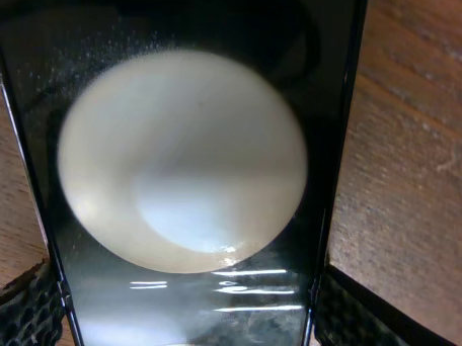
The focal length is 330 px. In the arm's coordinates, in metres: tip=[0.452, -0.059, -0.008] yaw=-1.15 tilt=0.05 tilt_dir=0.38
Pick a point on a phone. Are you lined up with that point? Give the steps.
Phone: at (67, 27)
Spot straight below the gripper: (191, 280)
Error right in the image ≈ -0.026 m
Error up in the image ≈ 0.067 m
Image right, in the arm's axes = (cos(yaw), sin(yaw)) = (cos(-1.15), sin(-1.15)) = (0.408, -0.913)
Image up, in the arm's axes = (-sin(yaw), cos(yaw)) = (0.913, 0.408)
Move = error right · image right + error up · image up = -0.026 · (0.408, -0.913) + 0.067 · (0.913, 0.408) = (0.051, 0.051) m
Target = tip + move = (0.452, -0.059) + (0.051, 0.051) = (0.503, -0.008) m
Distance to move = √(0.051² + 0.051²) = 0.072 m
Lined up (within 0.02 m)? 0.072 ≥ 0.02, so no
